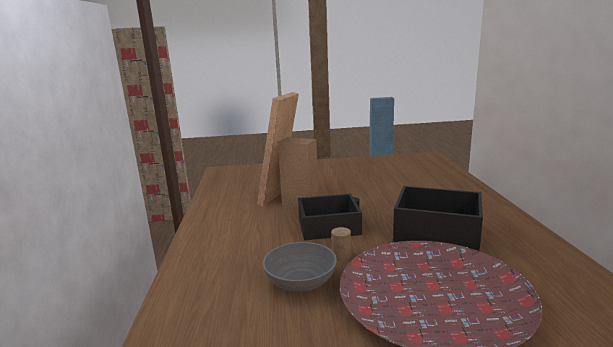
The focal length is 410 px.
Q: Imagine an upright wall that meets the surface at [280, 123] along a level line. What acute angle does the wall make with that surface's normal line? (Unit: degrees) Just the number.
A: 76
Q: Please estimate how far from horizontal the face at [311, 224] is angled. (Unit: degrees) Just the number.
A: 90
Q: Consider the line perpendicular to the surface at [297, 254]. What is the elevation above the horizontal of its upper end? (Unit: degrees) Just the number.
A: 32
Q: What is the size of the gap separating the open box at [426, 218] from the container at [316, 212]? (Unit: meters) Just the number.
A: 0.06
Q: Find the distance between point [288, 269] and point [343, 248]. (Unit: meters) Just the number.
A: 0.10
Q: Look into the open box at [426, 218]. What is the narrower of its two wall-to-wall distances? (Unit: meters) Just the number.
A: 0.10
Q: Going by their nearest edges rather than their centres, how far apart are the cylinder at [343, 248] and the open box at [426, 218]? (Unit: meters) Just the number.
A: 0.08
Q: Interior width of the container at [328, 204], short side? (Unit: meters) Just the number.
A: 0.09
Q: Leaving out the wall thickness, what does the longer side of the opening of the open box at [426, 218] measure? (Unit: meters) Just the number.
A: 0.13
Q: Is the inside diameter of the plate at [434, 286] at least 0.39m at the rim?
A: No.
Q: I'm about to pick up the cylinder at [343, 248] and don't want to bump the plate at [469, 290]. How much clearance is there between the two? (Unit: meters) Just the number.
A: 0.03
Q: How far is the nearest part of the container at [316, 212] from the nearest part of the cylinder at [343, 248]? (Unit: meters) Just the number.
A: 0.05
